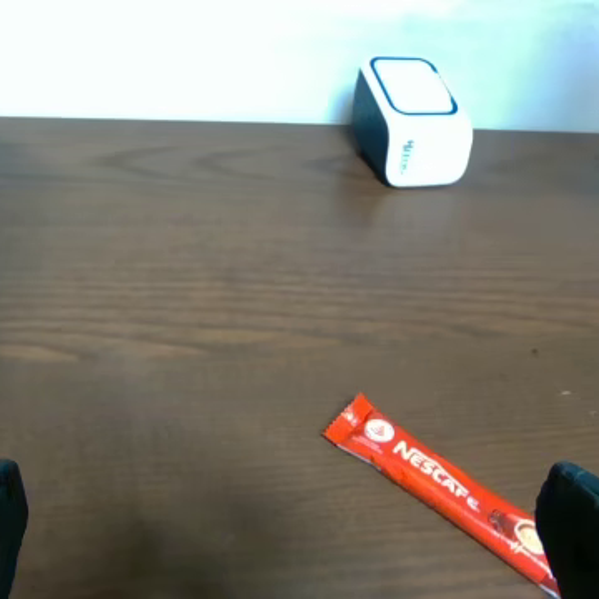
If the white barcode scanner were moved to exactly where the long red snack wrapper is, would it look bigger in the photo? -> yes
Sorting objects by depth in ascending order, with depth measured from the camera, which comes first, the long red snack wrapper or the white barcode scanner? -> the long red snack wrapper
